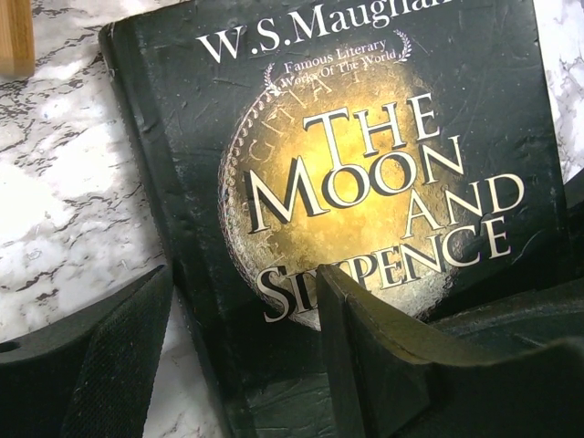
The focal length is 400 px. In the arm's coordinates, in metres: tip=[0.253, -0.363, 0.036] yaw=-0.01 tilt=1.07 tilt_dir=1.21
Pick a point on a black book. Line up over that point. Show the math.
Black book: at (340, 130)
Where the gripper would land: (243, 273)
Offset right in the picture: about 0.025 m
Offset up in the picture: about 0.052 m
Picture right, in the arm's axes = (cos(yaw), sin(yaw)) = (cos(-0.01), sin(-0.01)) = (1.000, -0.010)
Picture up, in the arm's axes = (-sin(yaw), cos(yaw)) = (0.010, 1.000)
Move = offset right * picture right + offset up * picture up = 0.025 * (1.000, -0.010) + 0.052 * (0.010, 1.000) = (0.026, 0.052) m
New position = tip + move = (0.253, -0.363) + (0.026, 0.052) = (0.279, -0.311) m
Distance to move = sqrt(0.026^2 + 0.052^2) = 0.058 m
Lined up before the move (within 0.02 m)? 0.058 >= 0.02, so no
